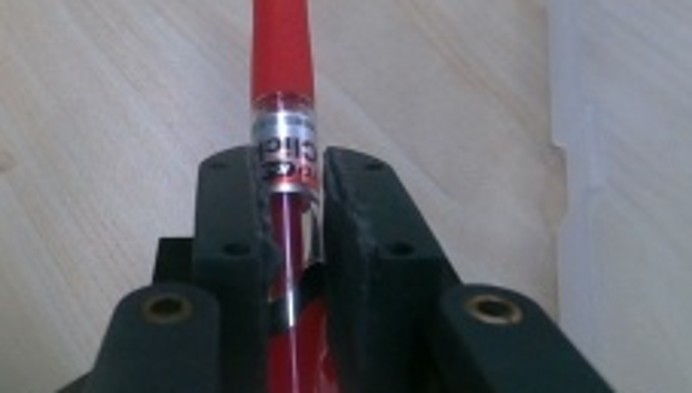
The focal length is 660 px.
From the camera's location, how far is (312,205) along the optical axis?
0.098 m

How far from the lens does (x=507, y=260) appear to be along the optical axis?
0.503 ft

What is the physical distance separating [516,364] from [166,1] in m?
0.153

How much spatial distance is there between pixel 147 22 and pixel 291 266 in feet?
0.376

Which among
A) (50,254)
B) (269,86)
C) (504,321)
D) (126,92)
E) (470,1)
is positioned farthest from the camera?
(470,1)

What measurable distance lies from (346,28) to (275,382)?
11.9 centimetres

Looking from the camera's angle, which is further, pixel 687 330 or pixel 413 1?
pixel 413 1

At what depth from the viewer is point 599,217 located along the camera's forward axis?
15.9cm

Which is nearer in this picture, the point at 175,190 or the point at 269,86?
the point at 269,86

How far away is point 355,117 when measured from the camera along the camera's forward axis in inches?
6.62

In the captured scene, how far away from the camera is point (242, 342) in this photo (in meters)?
0.077

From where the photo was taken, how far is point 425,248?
0.078 meters

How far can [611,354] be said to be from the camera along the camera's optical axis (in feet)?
0.477

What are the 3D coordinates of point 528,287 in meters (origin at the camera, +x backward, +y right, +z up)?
(-0.151, 0.038, -0.019)

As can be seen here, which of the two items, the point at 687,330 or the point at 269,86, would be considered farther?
the point at 687,330

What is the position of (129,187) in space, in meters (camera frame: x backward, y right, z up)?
(-0.155, -0.053, 0.002)

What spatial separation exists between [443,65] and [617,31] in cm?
4.6

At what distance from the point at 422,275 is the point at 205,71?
0.113 metres

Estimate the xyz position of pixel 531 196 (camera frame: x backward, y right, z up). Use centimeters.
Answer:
(-16.1, 4.1, 0.0)

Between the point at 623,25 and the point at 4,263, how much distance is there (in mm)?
168

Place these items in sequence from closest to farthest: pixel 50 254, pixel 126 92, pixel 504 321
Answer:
pixel 504 321 < pixel 50 254 < pixel 126 92

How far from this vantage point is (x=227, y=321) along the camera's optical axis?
76mm

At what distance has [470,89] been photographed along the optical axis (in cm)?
17.4
